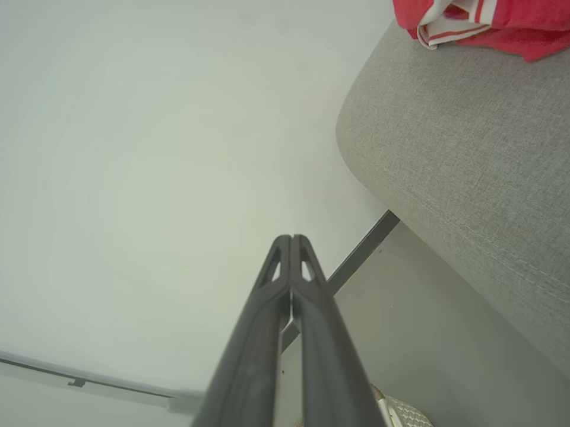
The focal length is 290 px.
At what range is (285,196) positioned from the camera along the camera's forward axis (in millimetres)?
638

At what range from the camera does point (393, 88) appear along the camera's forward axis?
1.076ft

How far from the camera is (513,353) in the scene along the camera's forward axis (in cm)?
39.0

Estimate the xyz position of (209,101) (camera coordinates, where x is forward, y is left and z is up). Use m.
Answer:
(0.534, 0.132, 0.198)

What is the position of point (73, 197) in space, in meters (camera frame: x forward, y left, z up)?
(0.584, 0.410, 0.031)

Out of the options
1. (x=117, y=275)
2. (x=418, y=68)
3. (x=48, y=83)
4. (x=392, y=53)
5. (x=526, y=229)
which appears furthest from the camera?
(x=117, y=275)

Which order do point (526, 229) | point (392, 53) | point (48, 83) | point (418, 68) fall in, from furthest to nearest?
point (48, 83) → point (392, 53) → point (418, 68) → point (526, 229)

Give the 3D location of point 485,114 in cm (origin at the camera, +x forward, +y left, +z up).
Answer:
(20.3, -14.6, 7.2)

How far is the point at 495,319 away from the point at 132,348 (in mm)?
873

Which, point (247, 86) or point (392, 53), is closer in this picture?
point (392, 53)

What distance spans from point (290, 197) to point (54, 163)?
44.4 cm

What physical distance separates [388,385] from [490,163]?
0.525 m

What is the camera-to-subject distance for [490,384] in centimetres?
39.7

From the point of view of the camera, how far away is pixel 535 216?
157 millimetres

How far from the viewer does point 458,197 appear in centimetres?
21.3

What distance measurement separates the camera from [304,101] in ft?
1.805

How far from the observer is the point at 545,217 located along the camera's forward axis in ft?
0.498

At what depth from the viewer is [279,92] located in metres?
0.539

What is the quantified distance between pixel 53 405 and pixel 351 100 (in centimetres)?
100.4

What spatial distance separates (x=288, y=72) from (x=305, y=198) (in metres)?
0.250

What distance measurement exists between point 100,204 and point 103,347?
17.40 inches

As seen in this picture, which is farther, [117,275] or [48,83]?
[117,275]

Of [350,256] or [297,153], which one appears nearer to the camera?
[297,153]
